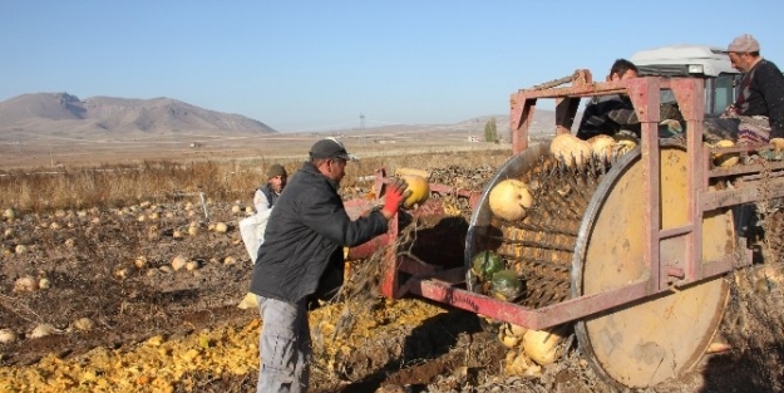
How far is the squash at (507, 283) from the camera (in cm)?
530.5
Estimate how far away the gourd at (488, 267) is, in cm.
556.6
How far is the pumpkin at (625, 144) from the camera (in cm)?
596.1
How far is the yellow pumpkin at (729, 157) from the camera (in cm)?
605.1
